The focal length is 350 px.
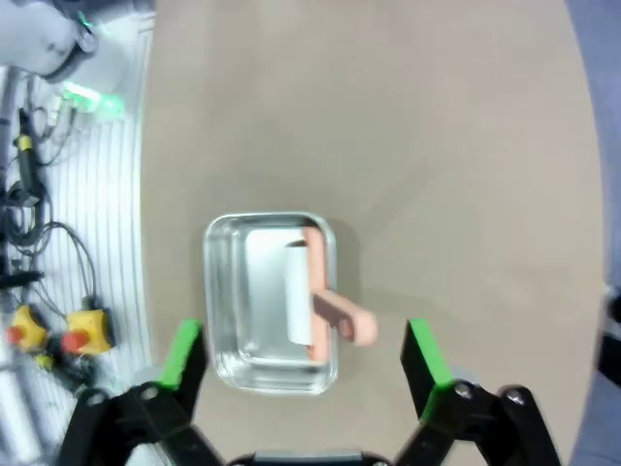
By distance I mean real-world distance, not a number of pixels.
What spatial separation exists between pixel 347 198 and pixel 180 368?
11.71 inches

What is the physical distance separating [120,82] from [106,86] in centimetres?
3.0

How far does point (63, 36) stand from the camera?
1.269 feet

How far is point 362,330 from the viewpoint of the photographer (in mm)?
225

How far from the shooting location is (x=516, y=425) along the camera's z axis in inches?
3.03

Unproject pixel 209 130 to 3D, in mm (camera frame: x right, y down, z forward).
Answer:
(-122, -129, 396)

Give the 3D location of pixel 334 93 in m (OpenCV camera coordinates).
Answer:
(0.026, -0.164, 0.375)

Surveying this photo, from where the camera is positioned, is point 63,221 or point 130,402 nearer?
point 130,402

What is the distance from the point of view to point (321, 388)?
1.095 ft

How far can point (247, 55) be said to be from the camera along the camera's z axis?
1.259ft

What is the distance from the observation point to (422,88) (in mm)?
362

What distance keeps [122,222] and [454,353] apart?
22.54 inches

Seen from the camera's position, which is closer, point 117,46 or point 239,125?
point 239,125

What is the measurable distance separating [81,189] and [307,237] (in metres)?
0.523

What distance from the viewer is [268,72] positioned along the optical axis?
1.254 ft

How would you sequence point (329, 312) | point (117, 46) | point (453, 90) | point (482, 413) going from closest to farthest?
point (482, 413) → point (329, 312) → point (453, 90) → point (117, 46)

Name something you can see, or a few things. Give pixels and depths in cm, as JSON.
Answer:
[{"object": "pan", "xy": [225, 291], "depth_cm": 38.5}, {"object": "roller", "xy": [293, 291], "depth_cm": 34.8}]

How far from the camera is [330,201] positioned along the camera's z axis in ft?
1.257
